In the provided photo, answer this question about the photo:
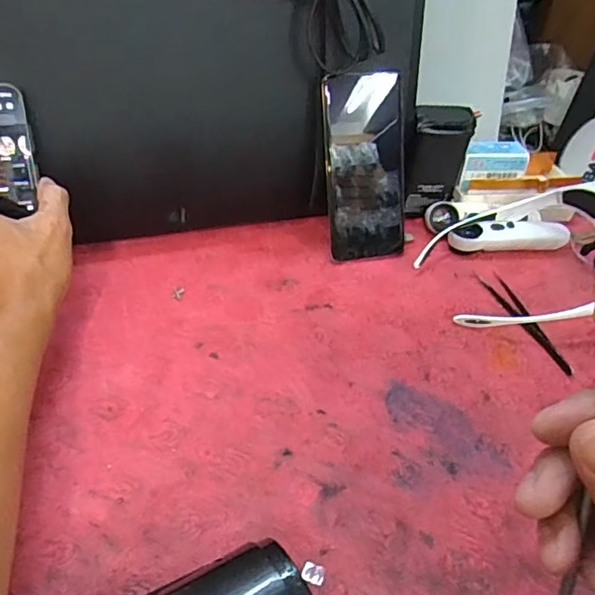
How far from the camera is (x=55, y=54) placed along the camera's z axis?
42.1 centimetres

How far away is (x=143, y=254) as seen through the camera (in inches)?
20.13

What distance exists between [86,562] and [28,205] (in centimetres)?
26.3

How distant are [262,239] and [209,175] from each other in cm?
7.8

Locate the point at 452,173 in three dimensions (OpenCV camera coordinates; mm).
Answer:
(153, -122, 563)

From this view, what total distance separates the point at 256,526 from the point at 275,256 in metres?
0.266

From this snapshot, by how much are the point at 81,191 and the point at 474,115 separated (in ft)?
1.186

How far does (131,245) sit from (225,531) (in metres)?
0.294

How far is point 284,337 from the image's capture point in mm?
435

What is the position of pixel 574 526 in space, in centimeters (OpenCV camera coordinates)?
(9.3, 7.7, 19.2)

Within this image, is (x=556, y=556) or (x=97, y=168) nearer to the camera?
(x=556, y=556)

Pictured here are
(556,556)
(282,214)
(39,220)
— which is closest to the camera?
(556,556)

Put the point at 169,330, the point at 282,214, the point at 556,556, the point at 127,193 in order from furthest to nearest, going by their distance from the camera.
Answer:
the point at 282,214 > the point at 127,193 > the point at 169,330 > the point at 556,556

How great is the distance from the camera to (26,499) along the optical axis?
31.3cm

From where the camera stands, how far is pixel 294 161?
0.523 m

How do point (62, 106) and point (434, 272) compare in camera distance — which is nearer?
point (62, 106)

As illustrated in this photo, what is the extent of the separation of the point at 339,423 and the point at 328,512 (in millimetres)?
66

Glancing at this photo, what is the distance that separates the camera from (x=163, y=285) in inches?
18.86

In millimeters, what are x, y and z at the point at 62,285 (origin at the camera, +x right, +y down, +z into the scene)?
(-160, -8, 388)

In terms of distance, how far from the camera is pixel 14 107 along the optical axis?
40.8cm

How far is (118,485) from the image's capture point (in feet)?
1.077

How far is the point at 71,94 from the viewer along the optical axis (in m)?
0.439

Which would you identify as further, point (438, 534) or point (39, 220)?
point (39, 220)
